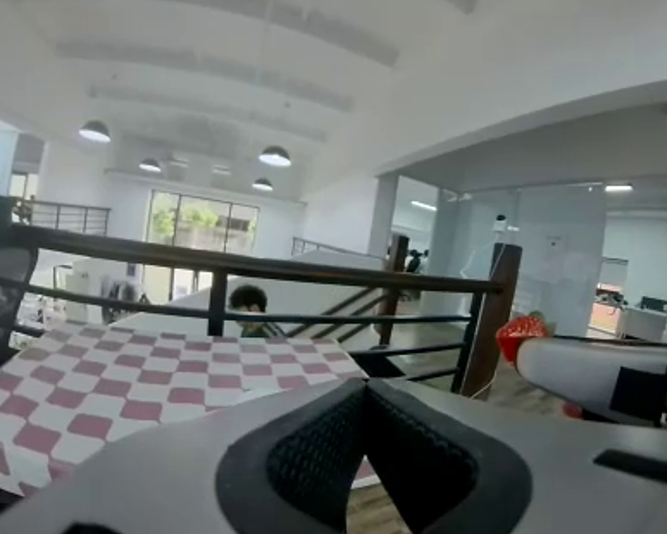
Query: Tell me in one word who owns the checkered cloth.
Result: Unknown
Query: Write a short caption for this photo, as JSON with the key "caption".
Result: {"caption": "A gripper's view of a bright, white-walled office with a dark railing and a checkered surface"}
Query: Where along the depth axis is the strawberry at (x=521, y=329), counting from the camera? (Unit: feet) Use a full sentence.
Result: The camera sees the strawberry at (x=521, y=329) at a depth of 0.4 feet.
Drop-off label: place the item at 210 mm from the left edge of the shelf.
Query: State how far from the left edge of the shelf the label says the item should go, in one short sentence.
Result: The label says it should go 210 mm from the left edge.
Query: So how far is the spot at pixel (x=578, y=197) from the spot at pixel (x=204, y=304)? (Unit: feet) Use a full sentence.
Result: Taking depth into account, the spot at pixel (x=578, y=197) and the spot at pixel (x=204, y=304) are 14.2 feet apart.
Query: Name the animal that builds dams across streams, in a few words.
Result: The beaver
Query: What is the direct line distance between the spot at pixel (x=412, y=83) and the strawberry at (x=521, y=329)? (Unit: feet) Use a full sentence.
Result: The distance from the spot at pixel (x=412, y=83) to the strawberry at (x=521, y=329) is 11.4 feet.
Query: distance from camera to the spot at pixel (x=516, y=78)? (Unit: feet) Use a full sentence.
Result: The spot at pixel (x=516, y=78) appears at a camera distance of 4.4 feet.
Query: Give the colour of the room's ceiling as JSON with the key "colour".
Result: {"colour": "white"}
